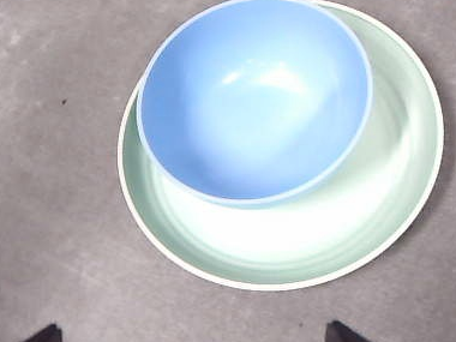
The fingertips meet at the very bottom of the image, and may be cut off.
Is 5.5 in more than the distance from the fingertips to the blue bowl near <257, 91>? No
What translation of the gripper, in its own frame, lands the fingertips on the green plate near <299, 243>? Right 2.6 in / down 2.6 in / forward 7.8 in
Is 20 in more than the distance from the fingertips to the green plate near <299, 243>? Yes
